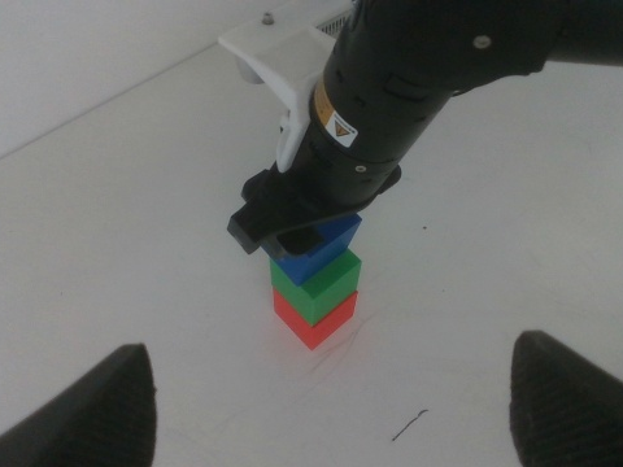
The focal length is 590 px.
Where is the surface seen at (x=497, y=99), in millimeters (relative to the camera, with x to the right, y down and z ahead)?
(215, -155, 675)

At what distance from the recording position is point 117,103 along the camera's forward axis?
68.2 cm

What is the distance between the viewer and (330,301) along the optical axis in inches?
17.89

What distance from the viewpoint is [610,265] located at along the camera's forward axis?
1.819 ft

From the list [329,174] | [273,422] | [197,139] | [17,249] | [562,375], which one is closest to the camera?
[562,375]

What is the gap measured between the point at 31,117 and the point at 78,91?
0.054 metres

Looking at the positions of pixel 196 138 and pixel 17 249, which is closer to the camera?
pixel 17 249

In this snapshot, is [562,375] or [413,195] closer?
[562,375]

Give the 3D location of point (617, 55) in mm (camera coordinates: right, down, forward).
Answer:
(101, -59, 193)

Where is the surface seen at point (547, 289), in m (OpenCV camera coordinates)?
(0.219, 0.053, 0.543)

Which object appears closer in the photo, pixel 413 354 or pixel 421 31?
pixel 421 31

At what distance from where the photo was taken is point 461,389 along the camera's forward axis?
494mm

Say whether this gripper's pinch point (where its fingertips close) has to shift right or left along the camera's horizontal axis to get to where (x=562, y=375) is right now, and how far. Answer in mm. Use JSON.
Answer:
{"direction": "right", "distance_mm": 35}

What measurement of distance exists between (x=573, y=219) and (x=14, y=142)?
0.580 metres

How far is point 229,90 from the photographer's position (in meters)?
0.691

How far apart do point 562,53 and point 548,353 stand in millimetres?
132

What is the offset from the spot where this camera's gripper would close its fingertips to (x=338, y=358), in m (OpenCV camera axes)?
(0.017, 0.080, 0.393)

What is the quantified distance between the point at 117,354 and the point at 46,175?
57.7 centimetres

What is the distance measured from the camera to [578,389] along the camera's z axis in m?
0.090

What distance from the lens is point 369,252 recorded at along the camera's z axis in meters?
0.571

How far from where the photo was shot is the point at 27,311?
54.3cm

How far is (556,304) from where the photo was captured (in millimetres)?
534

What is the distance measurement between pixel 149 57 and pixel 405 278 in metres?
0.378

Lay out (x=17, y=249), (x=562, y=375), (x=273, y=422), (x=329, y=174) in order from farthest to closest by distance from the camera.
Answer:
(x=17, y=249) → (x=273, y=422) → (x=329, y=174) → (x=562, y=375)

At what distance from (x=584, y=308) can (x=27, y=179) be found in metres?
0.567

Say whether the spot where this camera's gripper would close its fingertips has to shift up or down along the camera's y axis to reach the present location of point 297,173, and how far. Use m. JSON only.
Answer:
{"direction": "up", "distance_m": 0.062}

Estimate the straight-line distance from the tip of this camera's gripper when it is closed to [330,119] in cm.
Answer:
16.7
